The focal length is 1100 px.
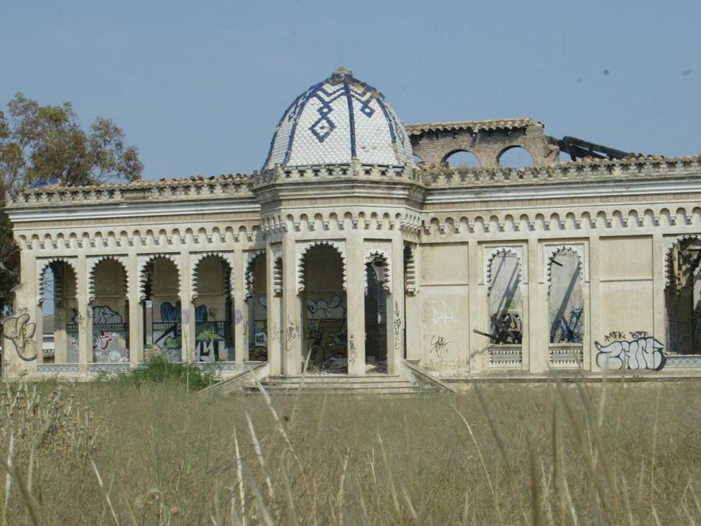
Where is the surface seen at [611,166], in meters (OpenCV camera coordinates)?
(6.45, -2.39, 27.14)

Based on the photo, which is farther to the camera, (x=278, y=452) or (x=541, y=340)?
(x=541, y=340)

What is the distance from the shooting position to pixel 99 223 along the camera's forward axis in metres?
30.7

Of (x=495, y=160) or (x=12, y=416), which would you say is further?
(x=495, y=160)

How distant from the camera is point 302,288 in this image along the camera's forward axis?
26411 millimetres

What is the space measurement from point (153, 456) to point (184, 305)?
2190cm

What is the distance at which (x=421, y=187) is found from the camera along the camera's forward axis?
90.1 ft

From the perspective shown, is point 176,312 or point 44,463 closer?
point 44,463

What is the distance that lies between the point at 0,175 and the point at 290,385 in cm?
1861

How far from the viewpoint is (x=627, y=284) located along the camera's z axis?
2678cm

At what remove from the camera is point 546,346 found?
2710 centimetres

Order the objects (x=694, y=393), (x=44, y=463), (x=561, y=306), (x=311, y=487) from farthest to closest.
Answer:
(x=561, y=306), (x=694, y=393), (x=44, y=463), (x=311, y=487)

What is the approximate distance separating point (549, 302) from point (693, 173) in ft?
21.7

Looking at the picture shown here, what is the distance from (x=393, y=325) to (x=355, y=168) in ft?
12.5

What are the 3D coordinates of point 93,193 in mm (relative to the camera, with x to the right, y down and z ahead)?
(-7183, -1934, 30734)

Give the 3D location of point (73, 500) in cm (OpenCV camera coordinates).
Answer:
(-167, 143, 662)

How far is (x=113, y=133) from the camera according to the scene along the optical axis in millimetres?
43572

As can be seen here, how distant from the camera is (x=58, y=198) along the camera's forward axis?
30894mm

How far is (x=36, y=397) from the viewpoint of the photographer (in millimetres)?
10951

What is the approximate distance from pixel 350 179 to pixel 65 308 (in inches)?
436

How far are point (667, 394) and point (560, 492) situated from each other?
59.8ft

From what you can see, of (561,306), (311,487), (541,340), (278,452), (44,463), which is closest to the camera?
(311,487)

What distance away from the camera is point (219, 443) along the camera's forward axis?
29.4 feet
